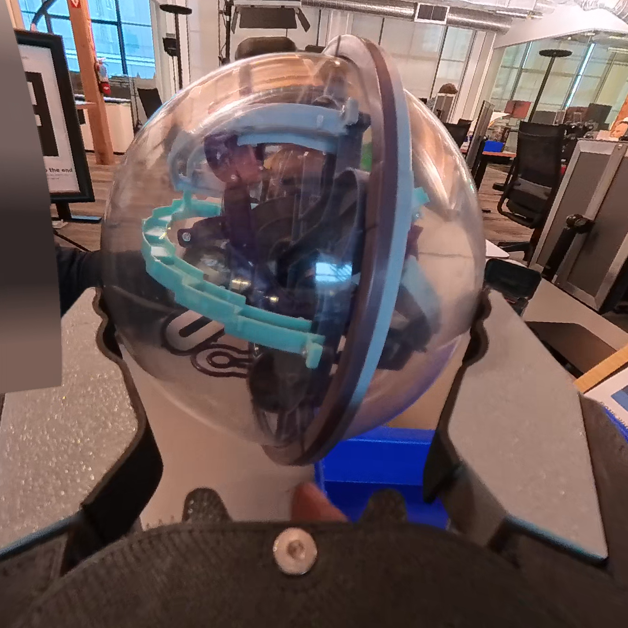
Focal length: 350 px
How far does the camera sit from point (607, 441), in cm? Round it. The depth is 7 cm.
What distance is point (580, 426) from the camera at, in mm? 77 mm from the camera.
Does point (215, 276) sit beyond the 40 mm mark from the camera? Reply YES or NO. YES
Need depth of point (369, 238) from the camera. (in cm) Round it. 8 cm, roughly.
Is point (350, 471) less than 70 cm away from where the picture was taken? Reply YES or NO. YES
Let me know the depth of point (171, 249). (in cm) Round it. About 10 cm.
